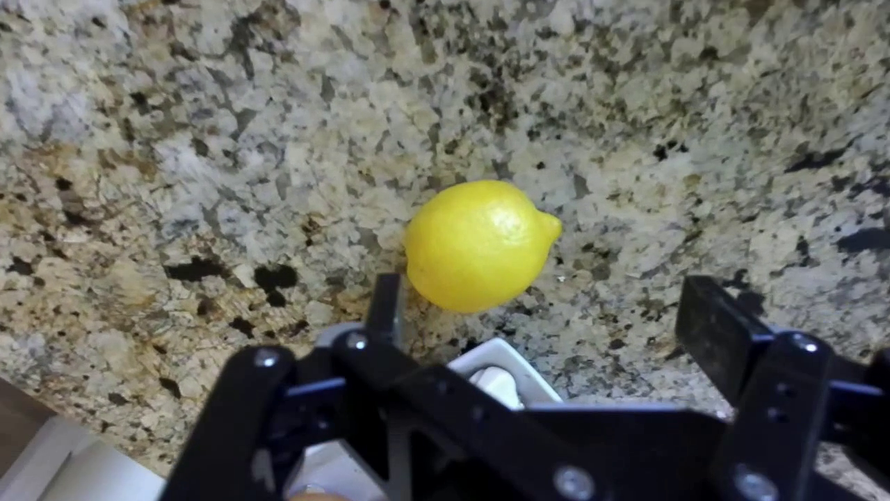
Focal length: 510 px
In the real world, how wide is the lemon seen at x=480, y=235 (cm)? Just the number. 5.6
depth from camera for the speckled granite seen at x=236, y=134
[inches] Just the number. 9.1
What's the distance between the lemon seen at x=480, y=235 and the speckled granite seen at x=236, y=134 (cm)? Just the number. 12.2
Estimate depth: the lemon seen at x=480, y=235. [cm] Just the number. 20.7
